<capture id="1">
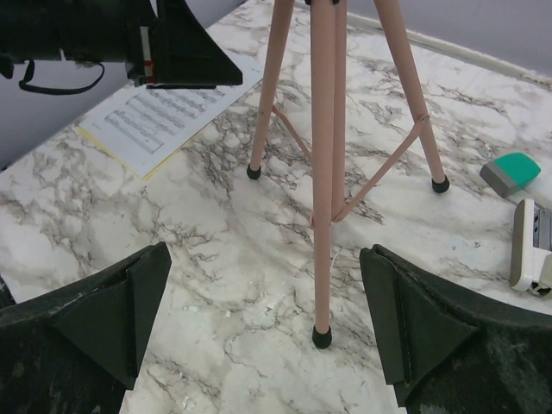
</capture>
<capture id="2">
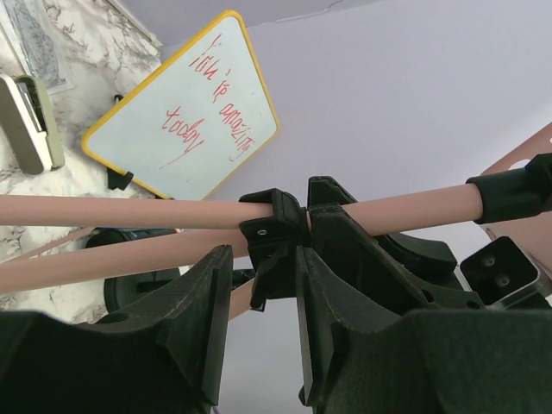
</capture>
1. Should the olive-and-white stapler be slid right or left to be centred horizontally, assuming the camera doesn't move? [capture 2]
Right.
